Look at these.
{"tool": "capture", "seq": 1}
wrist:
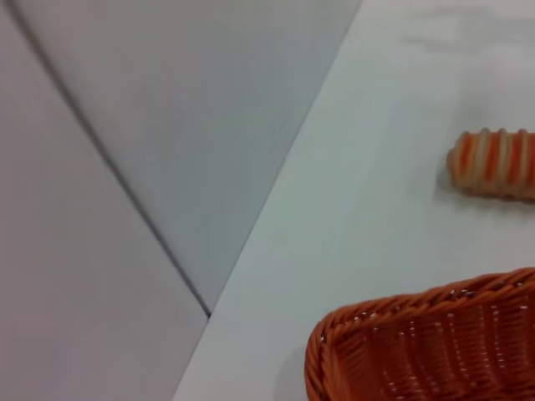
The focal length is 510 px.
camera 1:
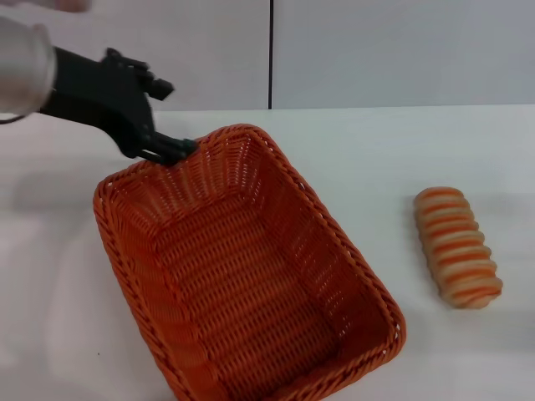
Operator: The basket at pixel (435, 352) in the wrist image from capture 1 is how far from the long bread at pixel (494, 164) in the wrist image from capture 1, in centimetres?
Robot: About 17.4 centimeters
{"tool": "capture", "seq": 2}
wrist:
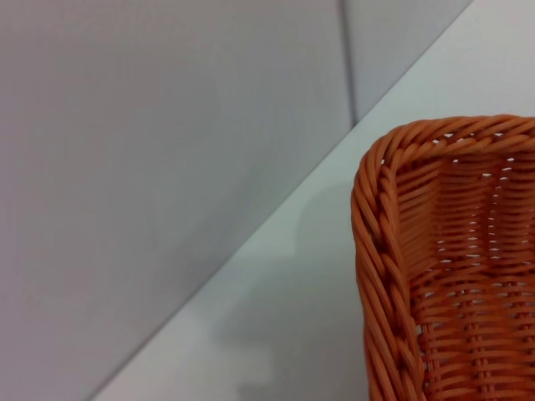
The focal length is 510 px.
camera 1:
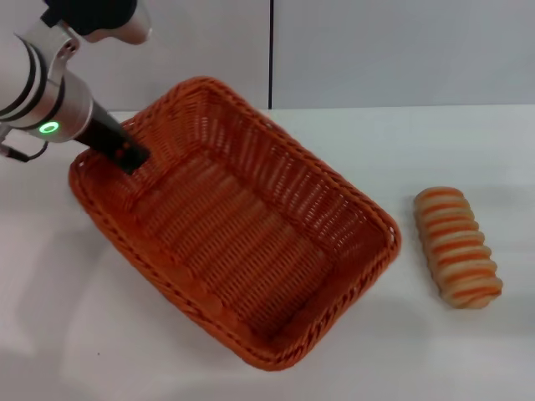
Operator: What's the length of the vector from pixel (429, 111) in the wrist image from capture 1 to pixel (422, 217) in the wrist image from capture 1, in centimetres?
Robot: About 13.6 centimeters
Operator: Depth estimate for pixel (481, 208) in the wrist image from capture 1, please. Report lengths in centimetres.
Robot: About 43.5 centimeters
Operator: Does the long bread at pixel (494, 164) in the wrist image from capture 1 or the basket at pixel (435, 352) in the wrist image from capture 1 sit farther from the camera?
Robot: The long bread
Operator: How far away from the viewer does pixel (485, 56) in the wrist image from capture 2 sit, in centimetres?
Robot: About 34.9 centimeters
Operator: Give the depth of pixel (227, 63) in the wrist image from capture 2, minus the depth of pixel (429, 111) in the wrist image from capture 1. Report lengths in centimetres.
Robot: -30.1 centimeters
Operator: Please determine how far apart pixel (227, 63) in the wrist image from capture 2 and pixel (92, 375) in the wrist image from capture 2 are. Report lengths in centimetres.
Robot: About 18.4 centimeters
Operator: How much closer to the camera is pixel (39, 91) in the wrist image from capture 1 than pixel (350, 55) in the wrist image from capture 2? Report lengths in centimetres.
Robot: 6.2 centimeters
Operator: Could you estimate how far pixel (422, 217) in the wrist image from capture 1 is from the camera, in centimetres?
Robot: About 44.2 centimeters
